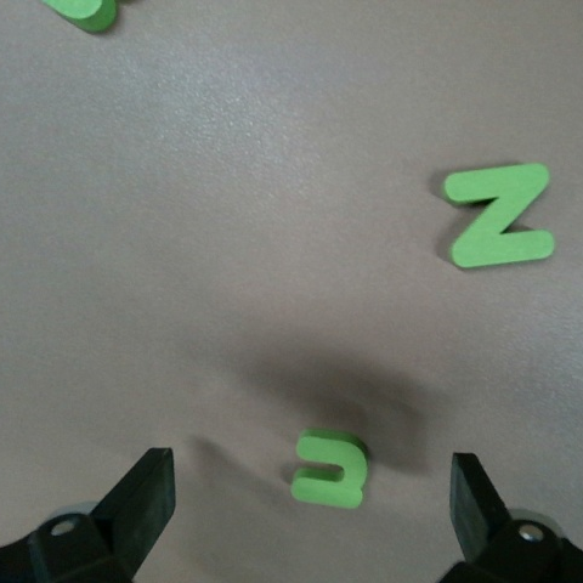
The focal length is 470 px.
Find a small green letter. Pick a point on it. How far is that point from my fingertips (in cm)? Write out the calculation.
Where the fingertips would meet: pixel (313, 474), depth ≈ 16.4 cm
Small green letter: pixel (321, 446), depth ≈ 15.7 cm
Forward = object depth - fingertip depth = 15.7 - 16.4 = -0.7 cm
Right of the fingertips ≈ 0.3 cm
Down from the fingertips ≈ -1.2 cm
Distance = √(forward² + right² + down²) = √((-0.7)² + 0.3² + (-1.2)²) = 1.4 cm
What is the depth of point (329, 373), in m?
0.160
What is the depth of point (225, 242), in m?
0.156
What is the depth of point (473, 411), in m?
0.159
